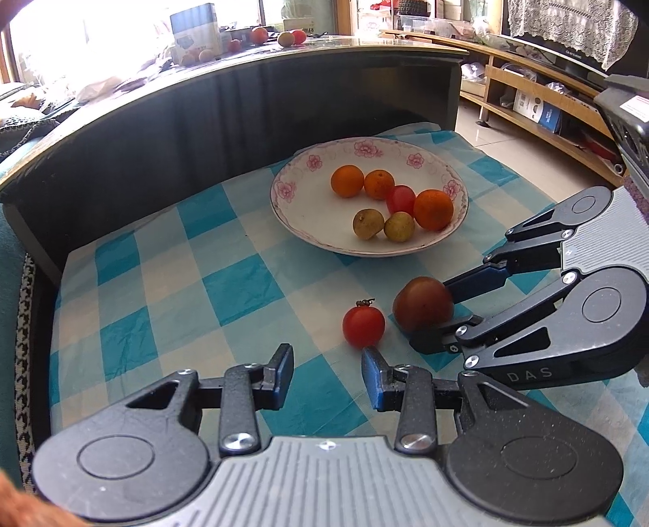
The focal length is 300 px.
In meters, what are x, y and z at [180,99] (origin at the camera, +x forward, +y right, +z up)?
(0.227, -0.141, 0.175)

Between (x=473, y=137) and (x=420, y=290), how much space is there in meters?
1.202

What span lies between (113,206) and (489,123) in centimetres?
150.0

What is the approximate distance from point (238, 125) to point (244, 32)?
0.439 meters

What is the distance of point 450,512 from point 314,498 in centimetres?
2.3

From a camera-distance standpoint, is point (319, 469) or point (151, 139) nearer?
point (319, 469)

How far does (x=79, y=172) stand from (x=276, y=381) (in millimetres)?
299

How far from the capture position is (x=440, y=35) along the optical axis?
1.104 m

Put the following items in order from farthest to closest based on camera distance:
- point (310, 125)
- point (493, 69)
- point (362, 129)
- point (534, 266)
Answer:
point (493, 69), point (362, 129), point (310, 125), point (534, 266)

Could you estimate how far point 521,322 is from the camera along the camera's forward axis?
0.384 feet

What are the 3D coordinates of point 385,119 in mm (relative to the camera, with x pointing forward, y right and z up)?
(372, 82, 225)

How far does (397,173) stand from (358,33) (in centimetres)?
220.4

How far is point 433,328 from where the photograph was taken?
173 mm

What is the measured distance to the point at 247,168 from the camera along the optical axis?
1.074 feet

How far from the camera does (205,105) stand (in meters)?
0.246

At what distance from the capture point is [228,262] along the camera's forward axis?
0.854 feet

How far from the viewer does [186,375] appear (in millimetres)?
91

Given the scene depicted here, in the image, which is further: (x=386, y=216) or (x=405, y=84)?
(x=405, y=84)

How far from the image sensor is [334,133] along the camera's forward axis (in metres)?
0.352

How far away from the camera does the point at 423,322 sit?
0.600 ft

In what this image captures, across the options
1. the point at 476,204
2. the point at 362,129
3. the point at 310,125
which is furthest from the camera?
the point at 362,129

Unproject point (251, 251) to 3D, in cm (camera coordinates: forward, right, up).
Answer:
(26.7, -6.8, 2.7)

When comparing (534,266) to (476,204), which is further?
(476,204)
